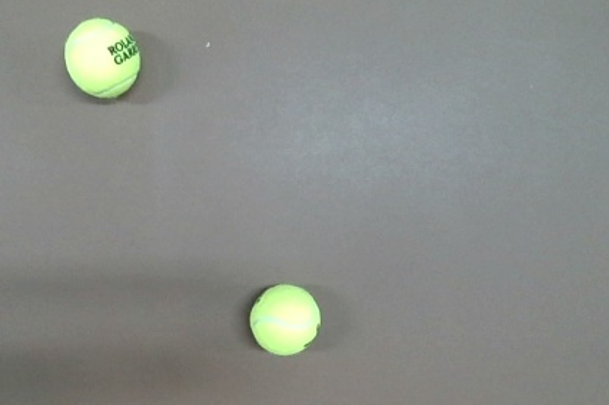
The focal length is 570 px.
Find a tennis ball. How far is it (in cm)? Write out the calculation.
Pixel: (103, 51)
Endpoints: (76, 83), (128, 32)
Apparent size = √((128 − 76)² + (83 − 32)²) = 73 px
Physical size ≈ 6.6 cm
Distance = focal length × physical size ÷ apparent size = 570 × 6.6 ÷ 73 = 51.5 cm
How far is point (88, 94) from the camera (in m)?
0.56
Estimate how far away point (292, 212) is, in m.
0.57
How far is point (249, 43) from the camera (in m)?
0.55
